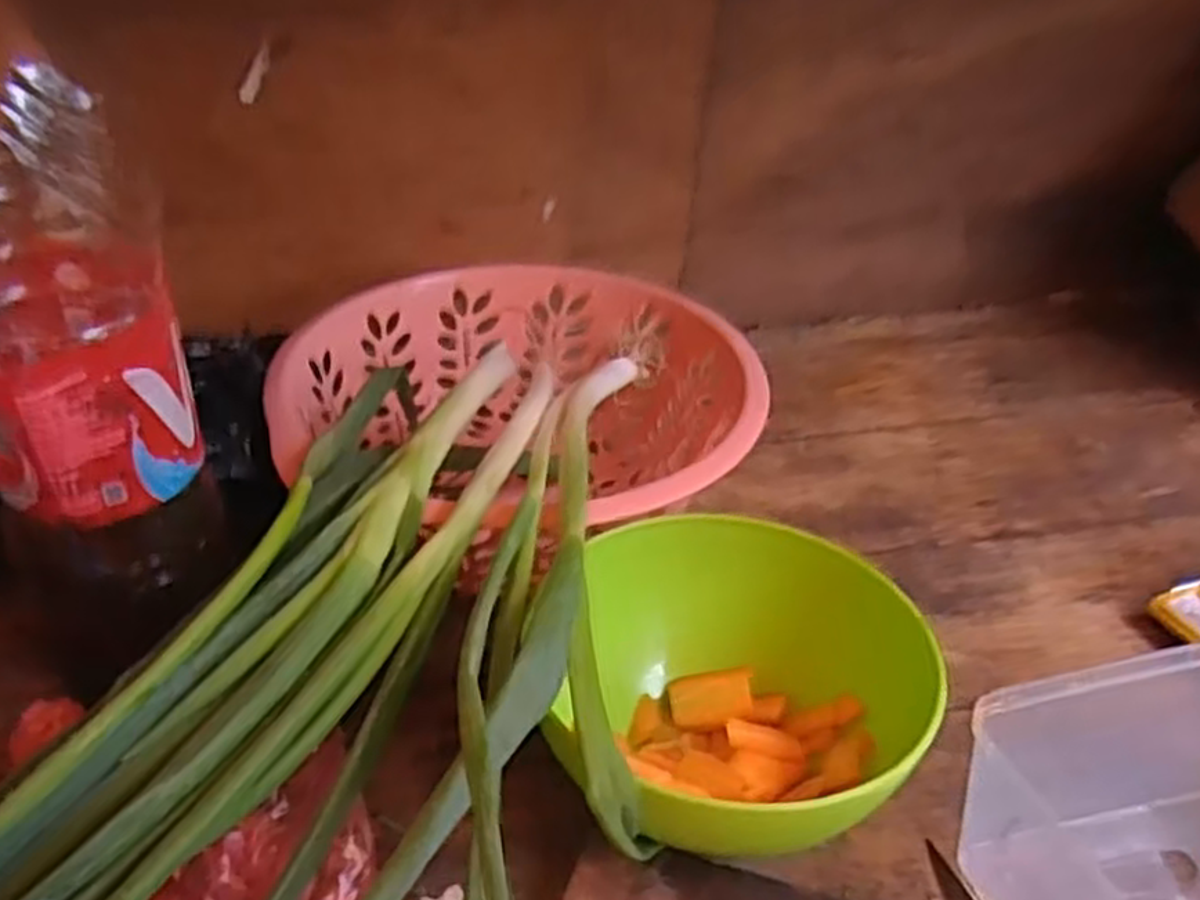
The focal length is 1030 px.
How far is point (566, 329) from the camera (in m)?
0.505
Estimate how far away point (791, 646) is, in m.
0.386
